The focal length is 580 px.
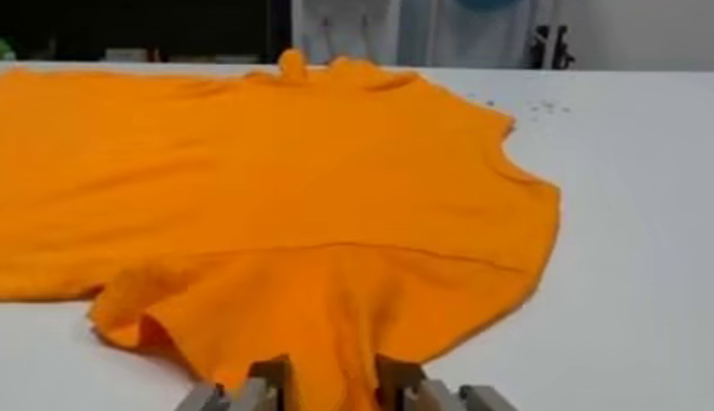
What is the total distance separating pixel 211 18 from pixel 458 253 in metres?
1.877

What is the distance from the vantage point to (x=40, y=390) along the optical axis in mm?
205

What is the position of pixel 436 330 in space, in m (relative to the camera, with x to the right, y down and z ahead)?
(0.034, 0.055, 0.255)

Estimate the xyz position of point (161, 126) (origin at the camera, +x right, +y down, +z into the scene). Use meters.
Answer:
(-0.170, -0.068, 0.489)

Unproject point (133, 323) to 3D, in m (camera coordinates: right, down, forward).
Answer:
(-0.099, 0.052, 0.242)

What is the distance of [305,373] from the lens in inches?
8.55

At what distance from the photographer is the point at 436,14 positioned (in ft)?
5.644

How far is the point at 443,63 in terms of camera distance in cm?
203.2

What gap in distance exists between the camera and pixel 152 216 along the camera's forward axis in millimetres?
340

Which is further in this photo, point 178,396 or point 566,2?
point 566,2

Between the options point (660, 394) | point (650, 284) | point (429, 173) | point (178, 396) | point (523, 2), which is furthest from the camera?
point (523, 2)

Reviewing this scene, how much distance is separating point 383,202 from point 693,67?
80.41 inches

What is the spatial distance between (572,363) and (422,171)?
198mm

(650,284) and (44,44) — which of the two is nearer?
(650,284)

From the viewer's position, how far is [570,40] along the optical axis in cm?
201.4

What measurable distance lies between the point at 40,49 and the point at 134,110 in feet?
5.855

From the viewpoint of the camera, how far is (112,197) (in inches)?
14.17

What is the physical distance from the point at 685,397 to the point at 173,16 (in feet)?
6.689

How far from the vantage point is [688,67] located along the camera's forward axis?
2036 millimetres

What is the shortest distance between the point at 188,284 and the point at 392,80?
422 millimetres

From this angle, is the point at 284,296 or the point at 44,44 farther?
the point at 44,44

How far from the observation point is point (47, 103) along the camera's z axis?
1.750 ft

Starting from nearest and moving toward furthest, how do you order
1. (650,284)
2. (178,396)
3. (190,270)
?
(178,396), (190,270), (650,284)
